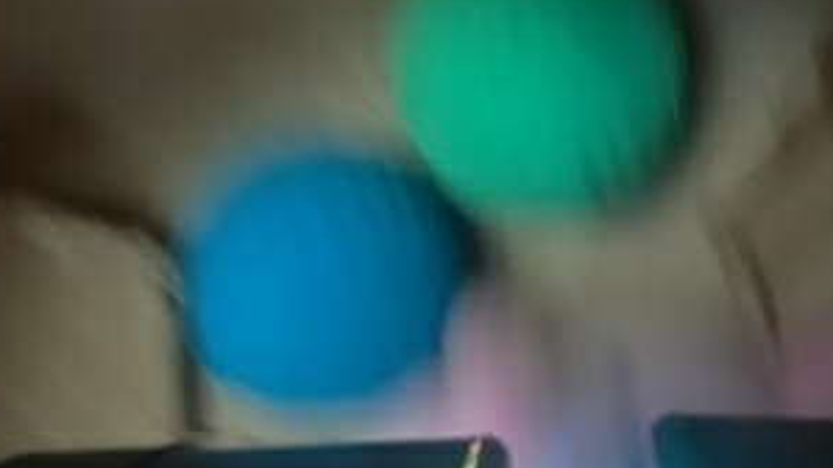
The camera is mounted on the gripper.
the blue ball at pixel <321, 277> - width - 4.0 centimetres.
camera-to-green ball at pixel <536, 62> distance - 11.1 centimetres.
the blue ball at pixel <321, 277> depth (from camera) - 12.1 centimetres.
